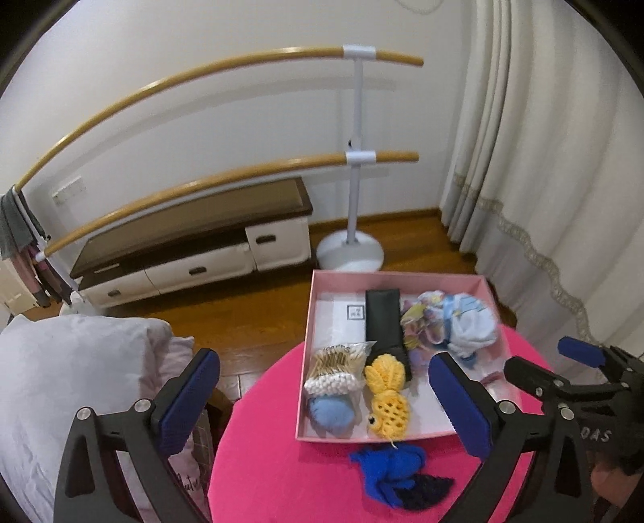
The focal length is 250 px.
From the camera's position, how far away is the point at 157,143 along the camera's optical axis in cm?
87.7

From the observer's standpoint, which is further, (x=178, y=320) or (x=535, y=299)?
(x=178, y=320)

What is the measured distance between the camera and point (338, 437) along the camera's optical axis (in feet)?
0.890

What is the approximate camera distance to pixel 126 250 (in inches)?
38.09

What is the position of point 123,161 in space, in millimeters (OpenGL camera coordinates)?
(-984, 591, -865)

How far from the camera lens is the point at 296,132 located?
103.6cm

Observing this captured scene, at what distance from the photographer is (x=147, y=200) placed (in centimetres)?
83.2

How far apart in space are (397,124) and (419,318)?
1171mm

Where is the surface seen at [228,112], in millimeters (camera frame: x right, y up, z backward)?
(-412, 733, -882)

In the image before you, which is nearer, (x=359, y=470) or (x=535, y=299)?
(x=359, y=470)

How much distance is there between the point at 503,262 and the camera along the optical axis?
1134 mm

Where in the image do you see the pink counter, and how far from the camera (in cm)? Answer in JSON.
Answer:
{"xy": [282, 463], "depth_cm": 25.9}

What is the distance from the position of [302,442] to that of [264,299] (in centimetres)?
103.8

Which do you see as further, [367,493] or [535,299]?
[535,299]

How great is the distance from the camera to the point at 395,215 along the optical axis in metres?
1.603

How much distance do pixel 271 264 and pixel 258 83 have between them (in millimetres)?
884

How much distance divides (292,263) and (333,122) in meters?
0.744

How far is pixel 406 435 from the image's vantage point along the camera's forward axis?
0.883 ft
